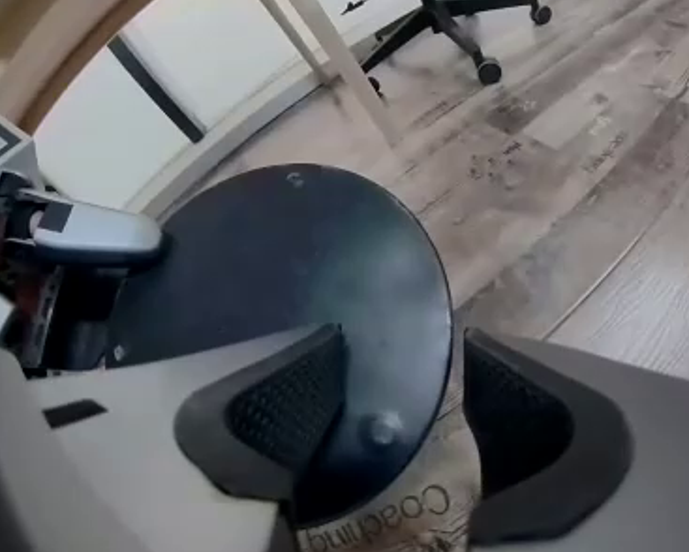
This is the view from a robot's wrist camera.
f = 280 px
| viewer distance to the surface at <577, 59> | 39.7 cm. |
| depth at the surface at <158, 271> | 15.2 cm. |
| the surface at <445, 154> vs the surface at <209, 160> nearer | The surface at <445, 154>. |
| distance between the surface at <577, 59> and the surface at <385, 92> | 55.6 cm. |
